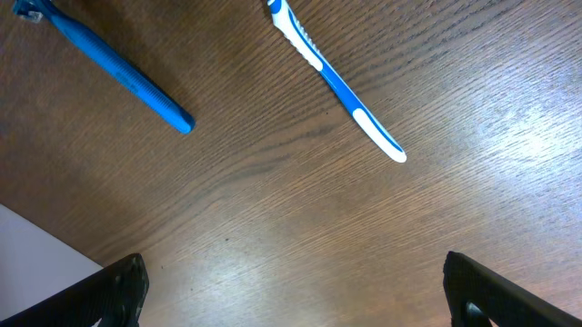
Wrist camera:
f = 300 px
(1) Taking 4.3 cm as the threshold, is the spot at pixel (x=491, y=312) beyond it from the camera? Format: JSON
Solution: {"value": true}
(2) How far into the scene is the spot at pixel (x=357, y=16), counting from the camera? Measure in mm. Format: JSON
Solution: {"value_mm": 157}
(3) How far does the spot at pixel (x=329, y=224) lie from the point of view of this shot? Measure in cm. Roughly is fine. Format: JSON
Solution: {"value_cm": 23}
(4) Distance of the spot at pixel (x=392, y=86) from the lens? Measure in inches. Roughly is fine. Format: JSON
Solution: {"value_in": 7}
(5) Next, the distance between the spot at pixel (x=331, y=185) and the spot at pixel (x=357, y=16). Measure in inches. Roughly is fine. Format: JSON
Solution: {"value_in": 4}
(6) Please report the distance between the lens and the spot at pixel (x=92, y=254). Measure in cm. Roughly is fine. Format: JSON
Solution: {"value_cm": 29}
